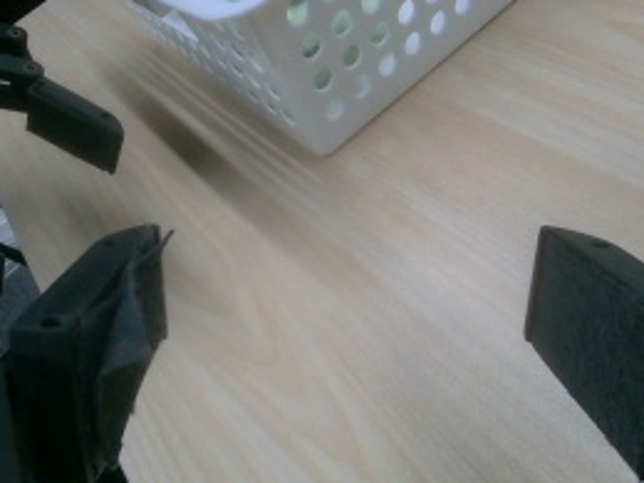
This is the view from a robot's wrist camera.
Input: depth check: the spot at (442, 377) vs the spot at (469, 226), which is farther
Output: the spot at (469, 226)
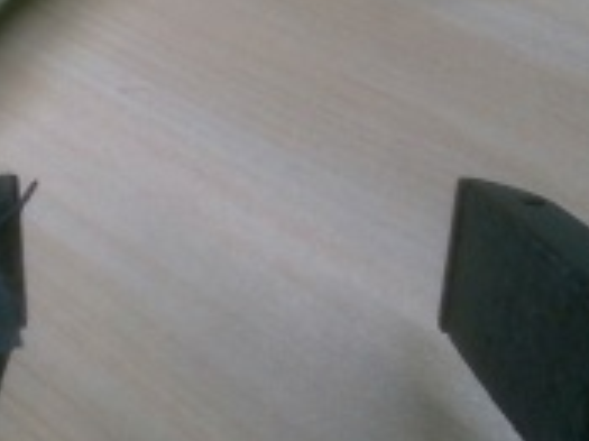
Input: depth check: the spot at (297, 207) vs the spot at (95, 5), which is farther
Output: the spot at (95, 5)
